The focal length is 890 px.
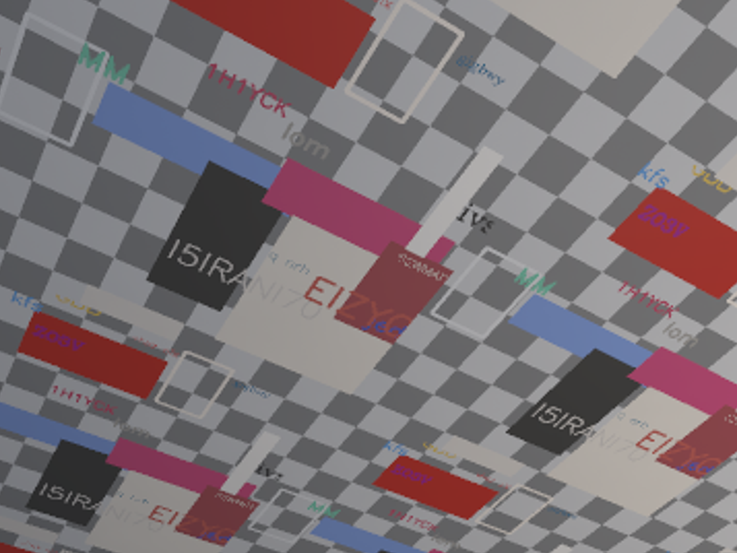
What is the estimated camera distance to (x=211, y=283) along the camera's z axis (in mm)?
485

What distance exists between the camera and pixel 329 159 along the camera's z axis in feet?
1.428

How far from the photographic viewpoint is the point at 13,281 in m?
0.487

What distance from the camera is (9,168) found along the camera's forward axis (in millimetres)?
442

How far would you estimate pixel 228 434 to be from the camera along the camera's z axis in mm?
563

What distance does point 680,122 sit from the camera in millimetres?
419

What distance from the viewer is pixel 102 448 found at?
1.883 ft

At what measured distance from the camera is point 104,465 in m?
0.585
